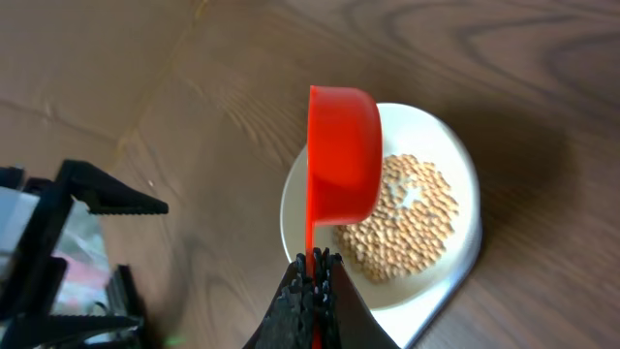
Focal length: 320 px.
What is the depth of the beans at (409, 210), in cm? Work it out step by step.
Physical size ≈ 11.5 cm
Endpoints: (366, 275), (438, 170)
Size in the image = √((438 − 366)² + (275 − 170)²) = 127 px
Distance from the camera = focal length × physical size ÷ size in the image = 320 × 11.5 ÷ 127 = 29.0 cm
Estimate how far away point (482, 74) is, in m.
0.324
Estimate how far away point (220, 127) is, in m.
0.598
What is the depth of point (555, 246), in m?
0.248
